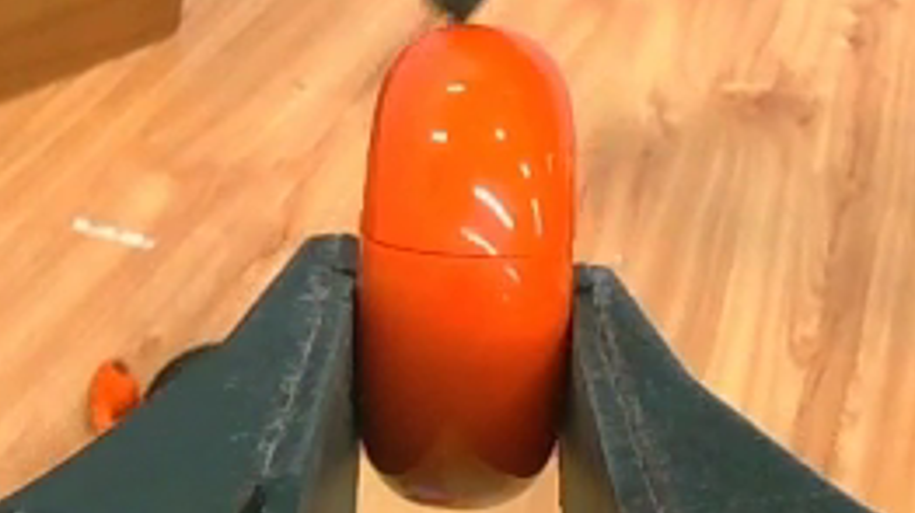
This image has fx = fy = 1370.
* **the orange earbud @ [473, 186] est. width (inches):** 0.7
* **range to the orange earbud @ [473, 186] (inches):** 4.8
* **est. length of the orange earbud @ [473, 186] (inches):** 1.8
